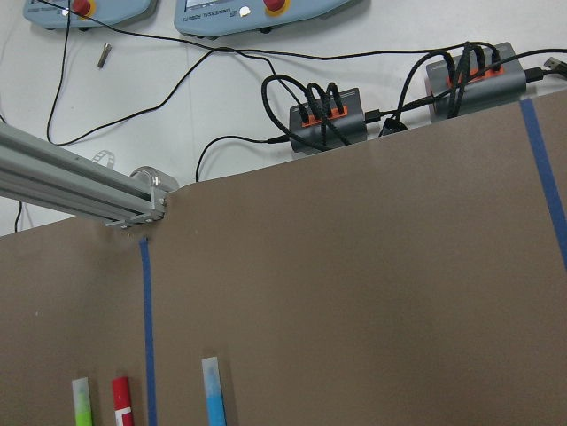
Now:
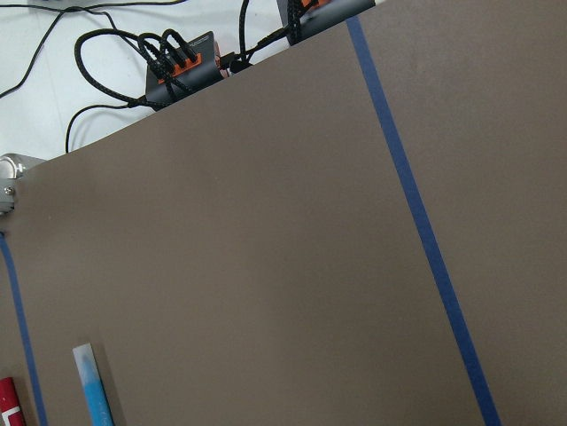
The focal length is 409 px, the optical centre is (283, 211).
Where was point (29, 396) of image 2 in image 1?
[143, 398]
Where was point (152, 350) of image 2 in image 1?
[281, 374]
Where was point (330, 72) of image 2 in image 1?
[499, 143]
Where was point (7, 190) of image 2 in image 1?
[162, 200]
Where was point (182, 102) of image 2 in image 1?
[344, 149]
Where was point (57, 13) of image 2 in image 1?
[207, 50]
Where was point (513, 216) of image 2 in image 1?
out of view
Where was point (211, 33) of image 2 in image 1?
[357, 89]
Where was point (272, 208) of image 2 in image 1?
[425, 258]
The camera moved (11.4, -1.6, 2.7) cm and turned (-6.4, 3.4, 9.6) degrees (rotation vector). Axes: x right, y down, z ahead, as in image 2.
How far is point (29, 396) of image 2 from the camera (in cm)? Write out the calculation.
In image 1: (143, 398)
Lens distortion: small
With the camera's turn undone = (143, 398) rotated by (6.4, -3.4, -9.6) degrees = (151, 370)
Parallax in x = 151 - 29 = 122 px
Pixels from centre = 151 - 283 = -132 px
Depth = (focal length * move right - pixels from centre * move ahead) / parallax = (409 * 11.4 - (-132) * 2.7) / 122 = (4662.6 - (-356.4)) / 122 = 5019 / 122 = 41.1 cm
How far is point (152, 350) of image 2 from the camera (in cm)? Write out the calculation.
In image 1: (281, 374)
Lens distortion: small
With the camera's turn undone = (281, 374) rotated by (6.4, -3.4, -9.6) degrees = (280, 323)
Parallax in x = 280 - 152 = 128 px
Pixels from centre = 280 - 283 = -3 px
Depth = (focal length * move right - pixels from centre * move ahead) / parallax = (409 * 11.4 - (-3) * 2.7) / 128 = (4662.6 - (-8.1)) / 128 = 4670.7 / 128 = 36.5 cm
